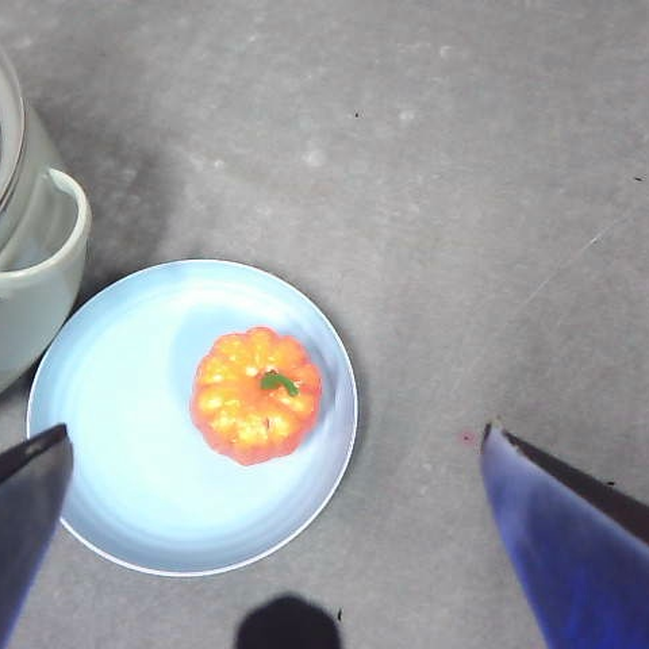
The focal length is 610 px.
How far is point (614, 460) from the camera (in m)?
0.39
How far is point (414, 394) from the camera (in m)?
0.41
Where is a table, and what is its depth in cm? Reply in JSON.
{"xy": [484, 203], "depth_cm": 47.3}
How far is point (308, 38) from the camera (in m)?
0.54
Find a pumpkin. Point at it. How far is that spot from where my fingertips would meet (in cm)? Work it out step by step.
Where the fingertips would meet: pixel (278, 440), depth ≈ 13.4 cm
Pumpkin: pixel (256, 395), depth ≈ 34.8 cm
Forward = object depth − fingertip depth = 34.8 − 13.4 = 21.4 cm
Right of the fingertips ≈ -1.3 cm
Down from the fingertips ≈ 1.6 cm
Total distance = √(forward² + right² + down²) = √(21.4² + (-1.3)² + 1.6²) = 21.5 cm
